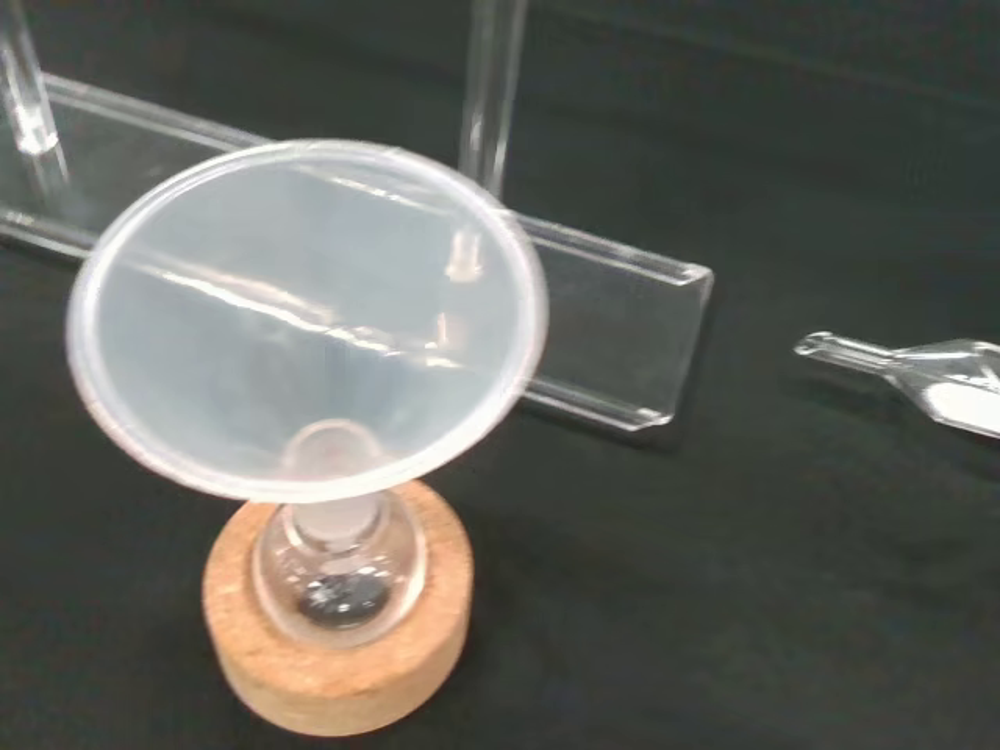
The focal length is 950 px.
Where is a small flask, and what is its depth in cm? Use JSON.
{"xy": [335, 571], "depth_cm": 27.3}
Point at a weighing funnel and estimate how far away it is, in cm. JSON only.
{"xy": [925, 378], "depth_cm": 39.5}
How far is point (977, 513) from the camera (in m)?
0.36
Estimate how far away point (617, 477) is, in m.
0.36
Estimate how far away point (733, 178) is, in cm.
48.6
